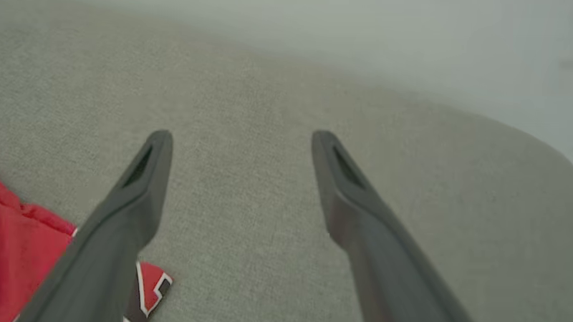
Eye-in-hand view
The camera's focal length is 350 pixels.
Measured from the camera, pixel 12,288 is 8 in away.
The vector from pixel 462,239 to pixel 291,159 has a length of 6 in.
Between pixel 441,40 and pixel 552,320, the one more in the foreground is pixel 552,320.
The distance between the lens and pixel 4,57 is 14 in.
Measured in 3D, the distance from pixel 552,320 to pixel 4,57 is 23 in.
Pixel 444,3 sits 20 in from the camera.
